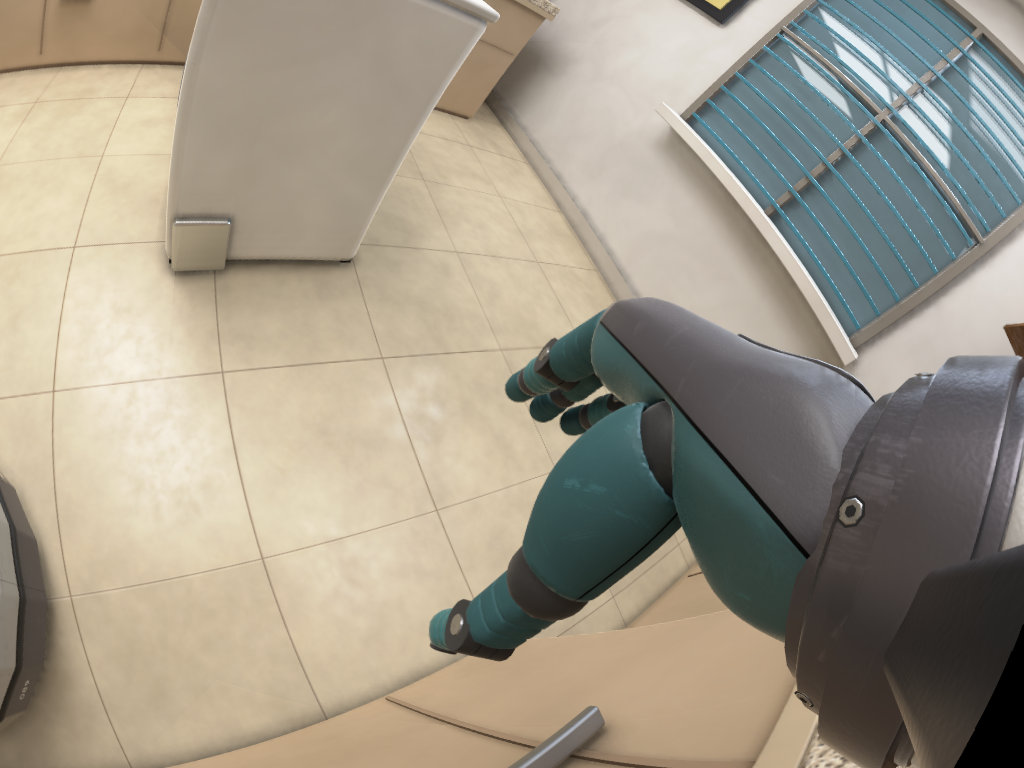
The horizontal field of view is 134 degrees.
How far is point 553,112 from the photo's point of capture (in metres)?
2.356

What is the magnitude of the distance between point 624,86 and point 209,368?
236.2 cm

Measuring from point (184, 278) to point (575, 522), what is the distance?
49.81 inches

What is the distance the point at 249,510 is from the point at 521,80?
2.984m

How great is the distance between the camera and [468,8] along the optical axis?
669 millimetres

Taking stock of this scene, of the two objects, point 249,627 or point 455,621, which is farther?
point 249,627

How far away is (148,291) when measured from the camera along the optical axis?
0.841m

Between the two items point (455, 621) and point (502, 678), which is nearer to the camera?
point (455, 621)

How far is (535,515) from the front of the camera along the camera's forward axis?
94 mm

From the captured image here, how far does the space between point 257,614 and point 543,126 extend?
9.225 ft

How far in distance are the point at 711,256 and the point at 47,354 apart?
2.390 m

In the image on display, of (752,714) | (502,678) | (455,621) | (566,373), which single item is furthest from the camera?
(502,678)

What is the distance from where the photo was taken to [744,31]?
1.412 meters

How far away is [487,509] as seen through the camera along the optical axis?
1149 millimetres

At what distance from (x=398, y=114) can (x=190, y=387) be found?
0.802m

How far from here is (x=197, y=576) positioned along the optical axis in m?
0.655

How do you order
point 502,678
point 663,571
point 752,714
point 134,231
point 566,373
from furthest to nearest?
point 663,571 > point 134,231 > point 502,678 > point 752,714 > point 566,373

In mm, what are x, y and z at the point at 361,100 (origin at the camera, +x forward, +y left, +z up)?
(789, 334, 629)

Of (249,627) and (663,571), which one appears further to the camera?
(663,571)

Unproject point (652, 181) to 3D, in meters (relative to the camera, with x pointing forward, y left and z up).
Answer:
(1.966, -0.708, 1.021)

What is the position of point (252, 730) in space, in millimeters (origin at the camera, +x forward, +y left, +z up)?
(552, 504, -673)

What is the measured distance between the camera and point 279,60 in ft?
1.991

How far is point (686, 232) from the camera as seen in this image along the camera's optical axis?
6.165 feet
